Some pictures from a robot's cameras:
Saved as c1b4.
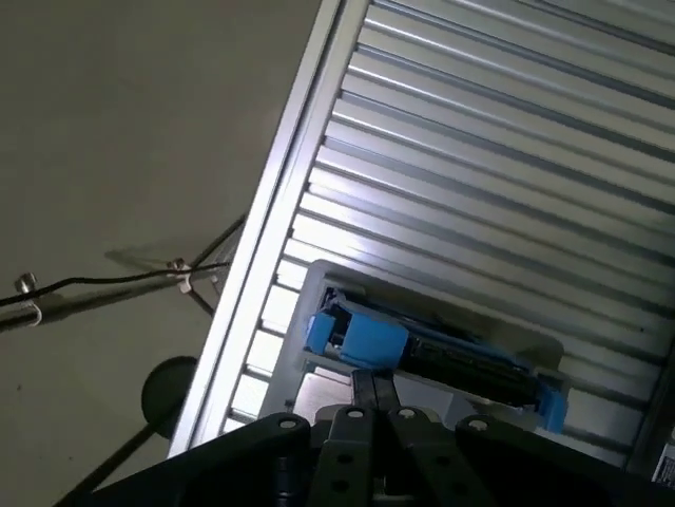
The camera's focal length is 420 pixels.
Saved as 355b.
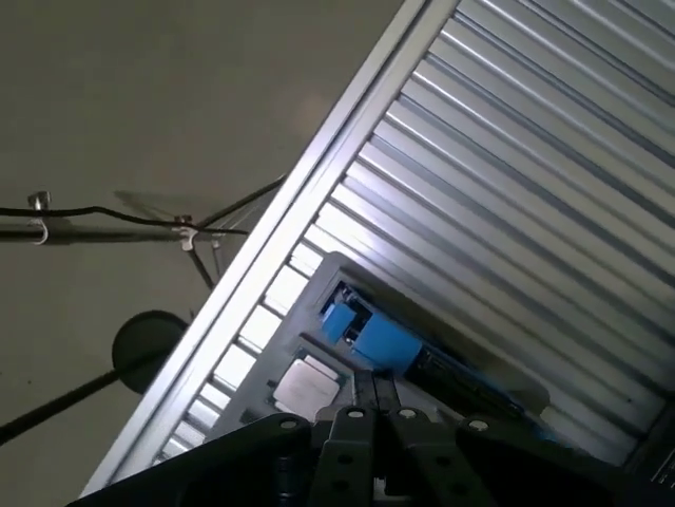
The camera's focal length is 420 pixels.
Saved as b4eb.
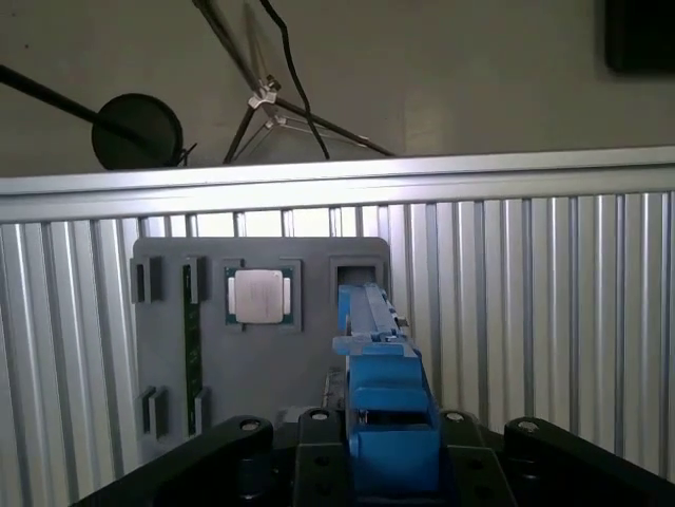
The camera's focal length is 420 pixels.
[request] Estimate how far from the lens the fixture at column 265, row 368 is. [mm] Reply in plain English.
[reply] Maybe 338 mm.
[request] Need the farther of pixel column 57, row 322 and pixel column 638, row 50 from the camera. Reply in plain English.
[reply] Pixel column 638, row 50 is the more distant one.
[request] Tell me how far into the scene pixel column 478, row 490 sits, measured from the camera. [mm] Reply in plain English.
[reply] Close to 80 mm.
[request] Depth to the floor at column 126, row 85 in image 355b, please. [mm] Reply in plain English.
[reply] 1168 mm.
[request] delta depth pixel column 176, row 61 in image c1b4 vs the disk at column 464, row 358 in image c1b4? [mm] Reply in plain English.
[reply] Approximately 961 mm.
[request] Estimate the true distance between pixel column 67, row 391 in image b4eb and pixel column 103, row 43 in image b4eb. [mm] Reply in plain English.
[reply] Close to 1097 mm.
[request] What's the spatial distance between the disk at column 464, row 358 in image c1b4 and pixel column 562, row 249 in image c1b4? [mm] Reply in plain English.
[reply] I'd say 201 mm.
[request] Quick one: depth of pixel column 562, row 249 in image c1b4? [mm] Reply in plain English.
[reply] About 339 mm.
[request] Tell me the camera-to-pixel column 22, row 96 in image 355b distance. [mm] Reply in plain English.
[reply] Roughly 1188 mm.
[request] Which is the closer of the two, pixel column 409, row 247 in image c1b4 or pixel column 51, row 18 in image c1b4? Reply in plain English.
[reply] Pixel column 409, row 247 in image c1b4 is nearer the lens.
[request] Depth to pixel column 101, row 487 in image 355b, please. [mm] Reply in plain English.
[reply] The depth is 345 mm.
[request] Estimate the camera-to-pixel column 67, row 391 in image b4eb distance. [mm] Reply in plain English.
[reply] About 344 mm from the camera.
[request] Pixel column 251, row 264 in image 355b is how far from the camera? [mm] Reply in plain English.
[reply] 345 mm, roughly.
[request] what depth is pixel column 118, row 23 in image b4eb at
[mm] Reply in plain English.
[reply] 1102 mm from the camera.
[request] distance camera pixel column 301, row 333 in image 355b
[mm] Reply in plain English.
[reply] 335 mm or so.
